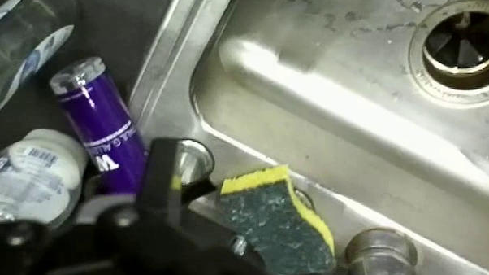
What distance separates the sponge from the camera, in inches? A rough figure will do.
It's roughly 21 in from the lens.
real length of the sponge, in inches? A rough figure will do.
I'd guess 4 in.
